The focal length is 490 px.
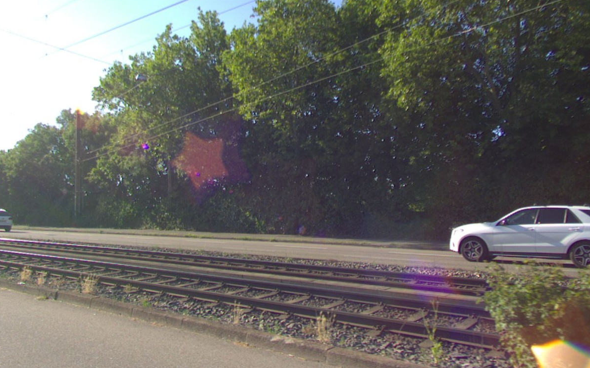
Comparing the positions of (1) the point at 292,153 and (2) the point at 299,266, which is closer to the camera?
(2) the point at 299,266

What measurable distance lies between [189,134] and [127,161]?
8634 mm

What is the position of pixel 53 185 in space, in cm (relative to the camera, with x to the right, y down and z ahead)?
(-2664, 9, 5241)

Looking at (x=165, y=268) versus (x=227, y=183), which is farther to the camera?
(x=227, y=183)

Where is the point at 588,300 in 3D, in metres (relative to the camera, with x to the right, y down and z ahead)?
(4.85, 1.90, 8.67)

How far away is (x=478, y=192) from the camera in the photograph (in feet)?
86.7

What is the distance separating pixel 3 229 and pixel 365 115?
27608 mm

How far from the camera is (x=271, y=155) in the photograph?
30683 mm

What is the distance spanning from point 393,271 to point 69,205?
4258 centimetres

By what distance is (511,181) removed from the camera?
2567 cm

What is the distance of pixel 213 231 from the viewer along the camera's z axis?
1381 inches

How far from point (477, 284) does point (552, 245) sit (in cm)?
603

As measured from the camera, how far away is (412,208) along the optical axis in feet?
101

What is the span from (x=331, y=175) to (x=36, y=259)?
1926cm

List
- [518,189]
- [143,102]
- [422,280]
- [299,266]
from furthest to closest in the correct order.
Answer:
1. [143,102]
2. [518,189]
3. [299,266]
4. [422,280]

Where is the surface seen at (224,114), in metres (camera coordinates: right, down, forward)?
(-4.94, -4.72, 33.96)

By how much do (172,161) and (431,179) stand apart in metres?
22.6

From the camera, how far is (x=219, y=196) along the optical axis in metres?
35.5

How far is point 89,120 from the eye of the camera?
161ft

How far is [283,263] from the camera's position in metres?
13.4

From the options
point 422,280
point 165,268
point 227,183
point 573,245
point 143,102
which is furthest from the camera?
point 143,102

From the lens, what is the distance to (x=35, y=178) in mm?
50171

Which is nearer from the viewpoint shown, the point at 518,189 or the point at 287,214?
the point at 518,189
